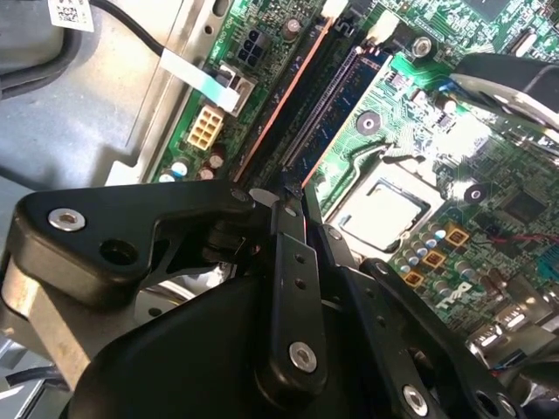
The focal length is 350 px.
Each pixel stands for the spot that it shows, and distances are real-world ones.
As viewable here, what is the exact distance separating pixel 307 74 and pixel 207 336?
0.402 ft

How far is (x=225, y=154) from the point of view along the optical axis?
16.7 cm

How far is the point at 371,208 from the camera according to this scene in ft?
0.618

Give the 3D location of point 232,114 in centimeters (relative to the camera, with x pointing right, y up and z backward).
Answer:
(-2.1, 4.3, -15.7)

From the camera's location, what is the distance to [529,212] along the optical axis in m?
0.194

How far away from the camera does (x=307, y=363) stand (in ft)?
0.206

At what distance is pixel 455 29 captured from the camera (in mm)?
148

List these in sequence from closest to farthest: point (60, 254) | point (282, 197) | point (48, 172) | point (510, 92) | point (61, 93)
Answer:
point (60, 254) < point (510, 92) < point (282, 197) < point (61, 93) < point (48, 172)

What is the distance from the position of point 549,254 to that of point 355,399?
0.205m

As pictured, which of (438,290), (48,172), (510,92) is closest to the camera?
(510,92)

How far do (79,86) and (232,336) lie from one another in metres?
0.168

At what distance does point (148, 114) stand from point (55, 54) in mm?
50

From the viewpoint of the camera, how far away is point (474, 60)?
0.124m

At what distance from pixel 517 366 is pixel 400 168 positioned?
12.5 centimetres

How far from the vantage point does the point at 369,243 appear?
200 millimetres

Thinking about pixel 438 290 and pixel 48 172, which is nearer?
pixel 48 172

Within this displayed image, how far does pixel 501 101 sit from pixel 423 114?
52 millimetres

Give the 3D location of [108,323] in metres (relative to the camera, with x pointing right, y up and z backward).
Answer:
(-0.033, -0.022, -0.066)

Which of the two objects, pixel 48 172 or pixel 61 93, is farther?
pixel 48 172

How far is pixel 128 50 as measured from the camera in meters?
0.168

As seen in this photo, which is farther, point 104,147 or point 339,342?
point 104,147

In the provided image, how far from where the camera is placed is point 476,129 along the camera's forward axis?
0.560 ft

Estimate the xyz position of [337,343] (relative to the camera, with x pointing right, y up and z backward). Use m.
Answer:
(0.014, -0.031, -0.080)
